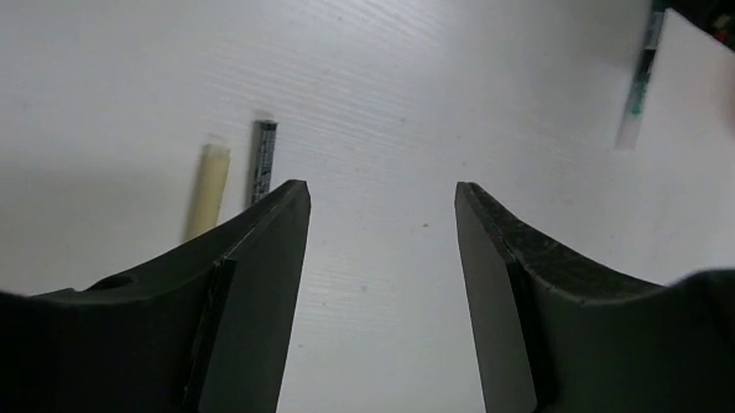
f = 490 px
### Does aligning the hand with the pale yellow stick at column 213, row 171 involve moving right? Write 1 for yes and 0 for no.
0

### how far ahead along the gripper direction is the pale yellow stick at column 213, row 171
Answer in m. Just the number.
0.063

